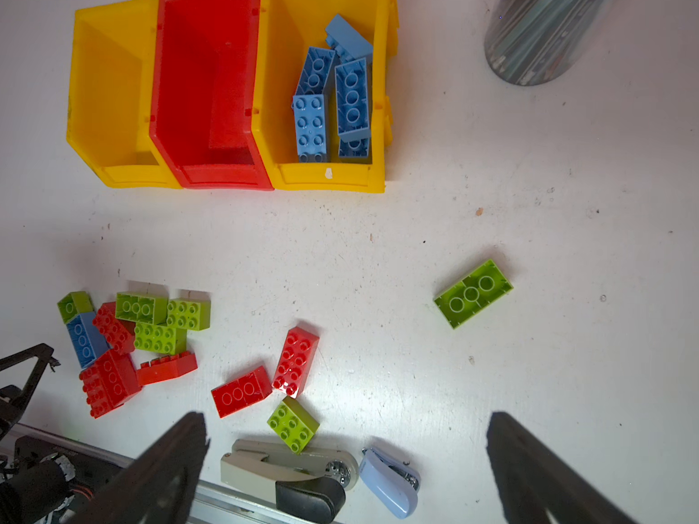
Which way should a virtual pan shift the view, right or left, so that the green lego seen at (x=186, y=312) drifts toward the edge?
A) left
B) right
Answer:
B)
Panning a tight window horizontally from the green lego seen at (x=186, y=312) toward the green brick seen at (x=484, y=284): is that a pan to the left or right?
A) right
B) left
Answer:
A)
